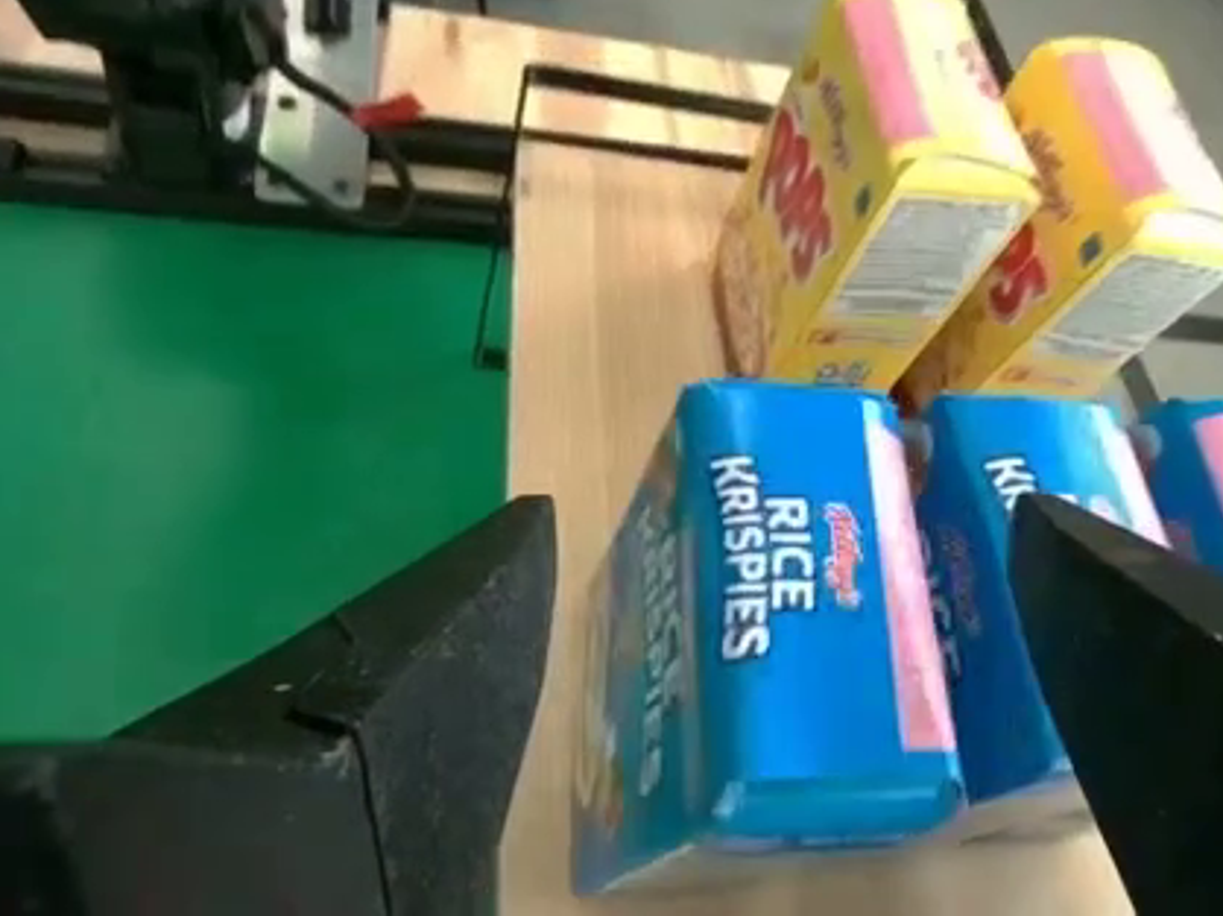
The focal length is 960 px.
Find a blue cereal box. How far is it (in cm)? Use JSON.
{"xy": [765, 700], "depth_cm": 13.8}
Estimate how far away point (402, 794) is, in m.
0.07
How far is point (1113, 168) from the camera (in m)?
0.24
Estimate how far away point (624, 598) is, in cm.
20.2
